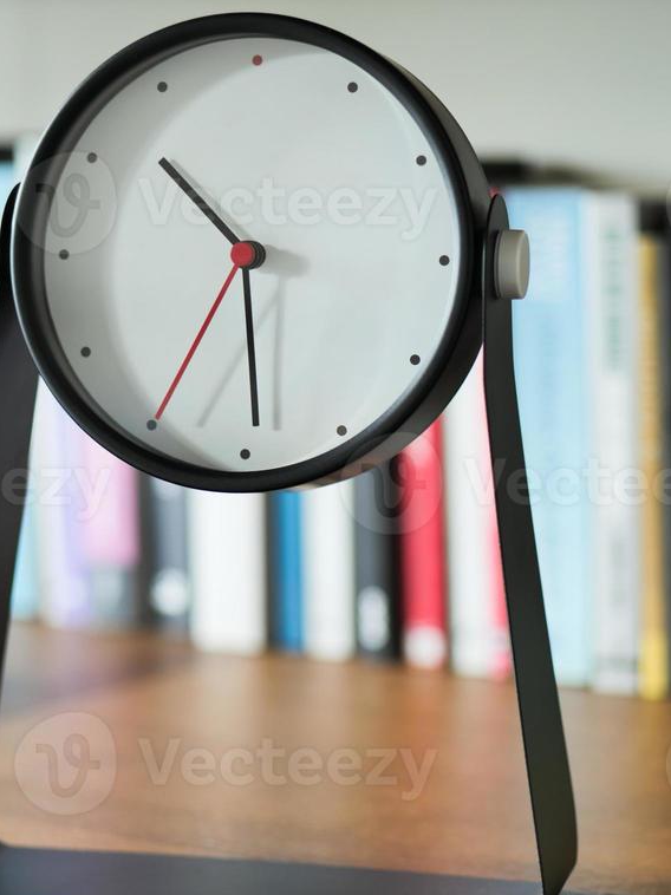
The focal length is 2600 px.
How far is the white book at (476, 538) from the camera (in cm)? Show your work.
Opposite edges: (474, 365), (484, 679)
Actual span ≈ 10.8 cm
Apparent span = sqrt((484 - 474)^2 + (679 - 365)^2) = 314 px
Distance from the camera = focal length * actual span / apparent span = 2600 * 10.8 / 314 = 89.4 cm
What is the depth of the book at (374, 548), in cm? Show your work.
Opposite edges: (375, 468), (378, 659)
Actual span ≈ 6.6 cm
Apparent span = sqrt((378 - 375)^2 + (659 - 468)^2) = 191 px
Distance from the camera = focal length * actual span / apparent span = 2600 * 6.6 / 191 = 89.8 cm
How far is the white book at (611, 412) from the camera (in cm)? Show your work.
Opposite edges: (608, 194), (614, 693)
Actual span ≈ 16.6 cm
Apparent span = sqrt((614 - 608)^2 + (693 - 194)^2) = 499 px
Distance from the camera = focal length * actual span / apparent span = 2600 * 16.6 / 499 = 86.5 cm
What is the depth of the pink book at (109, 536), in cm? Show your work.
Opposite edges: (108, 453), (106, 629)
Actual span ≈ 6.5 cm
Apparent span = sqrt((108 - 106)^2 + (629 - 453)^2) = 176 px
Distance from the camera = focal length * actual span / apparent span = 2600 * 6.5 / 176 = 96.0 cm
